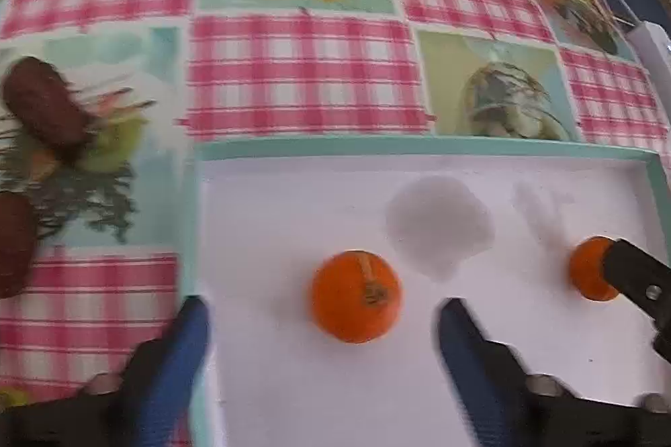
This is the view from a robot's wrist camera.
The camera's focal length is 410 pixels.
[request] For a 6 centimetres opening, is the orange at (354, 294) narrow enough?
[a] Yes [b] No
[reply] a
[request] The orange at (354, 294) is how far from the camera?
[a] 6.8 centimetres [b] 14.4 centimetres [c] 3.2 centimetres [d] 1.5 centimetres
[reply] b
